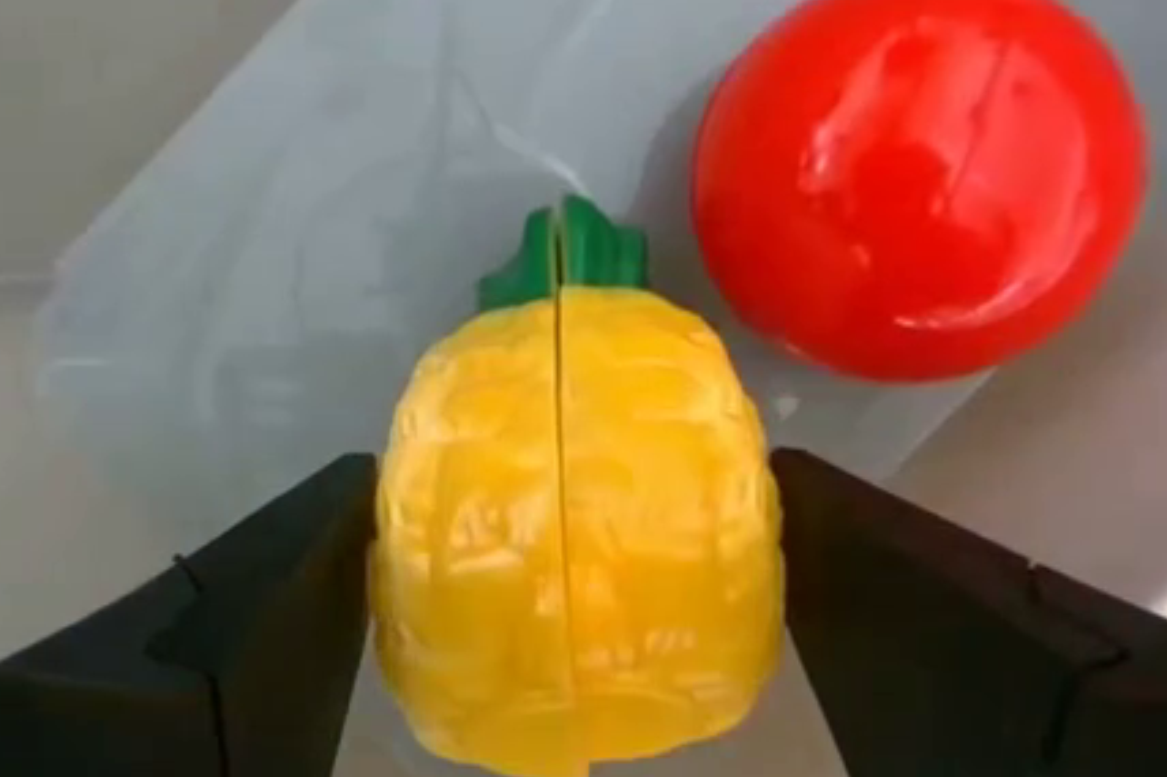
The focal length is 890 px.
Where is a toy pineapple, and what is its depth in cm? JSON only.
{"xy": [568, 524], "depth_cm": 8.6}
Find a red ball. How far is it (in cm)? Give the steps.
Position in the image: (917, 164)
Opposite edges: (691, 171), (1146, 171)
Apparent span = 1146 - 691 = 455 px
Physical span ~ 5.3 cm
Depth = focal length * physical span / apparent span = 890 * 5.3 / 455 = 10.4 cm
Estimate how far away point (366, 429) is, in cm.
13.9
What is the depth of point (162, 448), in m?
0.146
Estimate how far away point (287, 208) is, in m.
0.136
